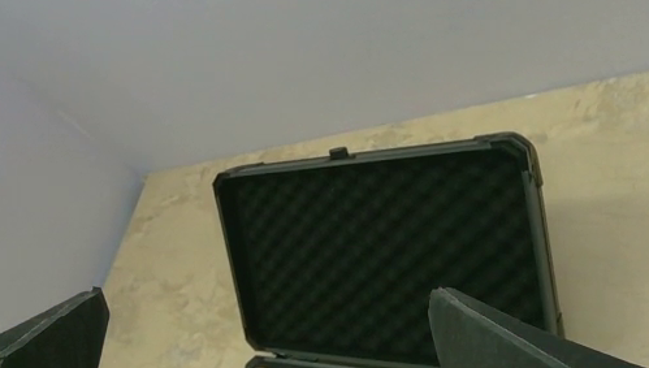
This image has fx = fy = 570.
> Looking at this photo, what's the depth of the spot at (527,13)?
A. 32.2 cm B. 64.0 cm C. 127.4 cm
B
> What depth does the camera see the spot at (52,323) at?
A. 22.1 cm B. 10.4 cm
B
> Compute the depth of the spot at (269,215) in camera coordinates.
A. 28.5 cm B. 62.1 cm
B
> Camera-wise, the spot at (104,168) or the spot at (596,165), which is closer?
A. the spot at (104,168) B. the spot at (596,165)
B
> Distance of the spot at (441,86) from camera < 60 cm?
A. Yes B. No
B
